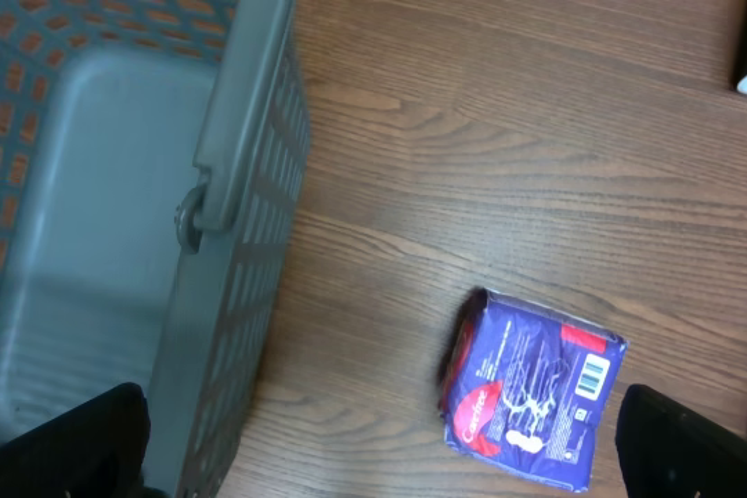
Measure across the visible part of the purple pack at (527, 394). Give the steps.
Actual size ≈ 13.0 cm
Endpoints: (505, 470), (552, 310)
Size in the image = √((552 - 505)² + (470 - 310)²) = 167 px
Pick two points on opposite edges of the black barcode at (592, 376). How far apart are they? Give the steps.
Actual size ≈ 3.3 cm
Endpoints: (585, 397), (599, 357)
Size in the image = √((599 - 585)² + (397 - 357)²) = 42 px
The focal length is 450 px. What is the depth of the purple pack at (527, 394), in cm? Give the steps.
Depth = focal length × actual size / size in the image = 450 × 13.0 / 167 = 35.0 cm
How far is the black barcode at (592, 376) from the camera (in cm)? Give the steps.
Depth = focal length × actual size / size in the image = 450 × 3.3 / 42 = 35.4 cm
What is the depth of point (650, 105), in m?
0.41
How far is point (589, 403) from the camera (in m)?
0.35
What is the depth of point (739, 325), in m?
0.40
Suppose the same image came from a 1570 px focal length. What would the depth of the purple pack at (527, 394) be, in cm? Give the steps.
Depth = focal length × actual size / size in the image = 1570 × 13.0 / 167 = 122.2 cm
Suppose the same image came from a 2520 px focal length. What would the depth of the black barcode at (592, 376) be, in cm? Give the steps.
Depth = focal length × actual size / size in the image = 2520 × 3.3 / 42 = 198.0 cm
